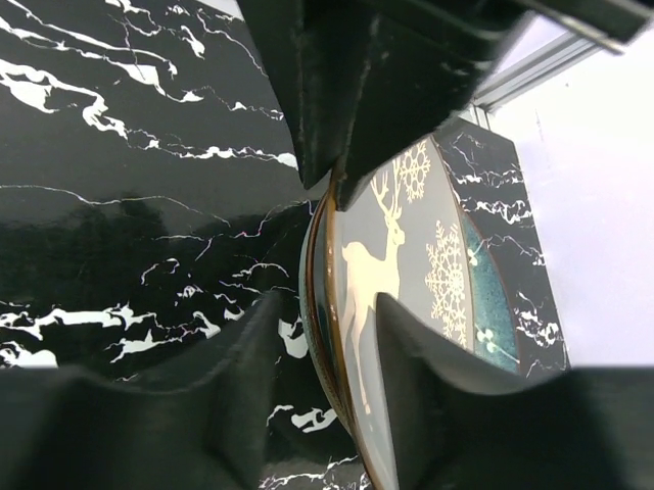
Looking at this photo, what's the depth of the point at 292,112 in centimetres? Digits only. 11.0
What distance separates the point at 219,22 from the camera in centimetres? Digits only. 28.5
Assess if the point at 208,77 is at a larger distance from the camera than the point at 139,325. Yes
